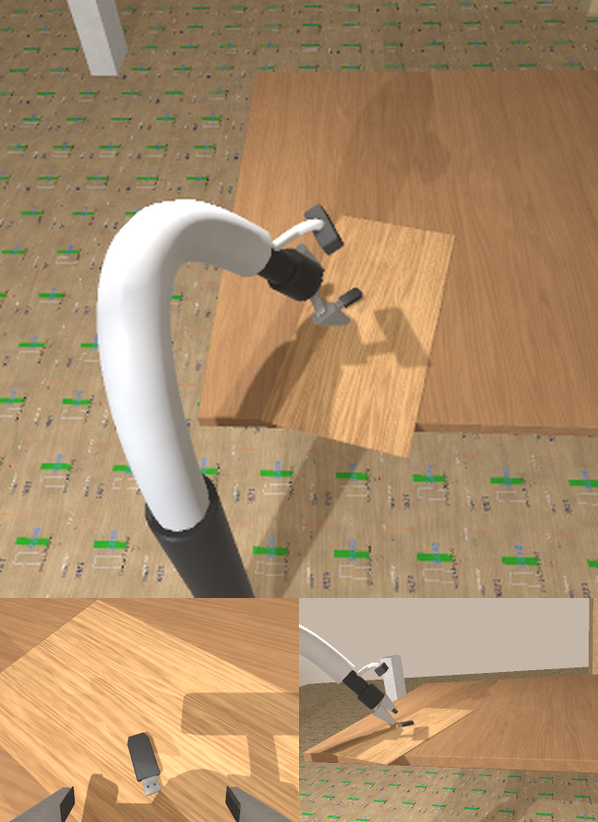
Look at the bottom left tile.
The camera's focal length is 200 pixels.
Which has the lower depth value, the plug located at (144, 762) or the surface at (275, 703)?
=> the plug located at (144, 762)
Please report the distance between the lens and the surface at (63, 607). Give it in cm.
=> 26.5 centimeters
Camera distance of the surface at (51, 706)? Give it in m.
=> 0.192 meters
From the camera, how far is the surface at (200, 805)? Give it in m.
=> 0.148 meters
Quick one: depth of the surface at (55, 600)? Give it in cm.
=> 27.2 centimeters
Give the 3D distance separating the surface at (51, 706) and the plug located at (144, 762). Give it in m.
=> 0.109 meters
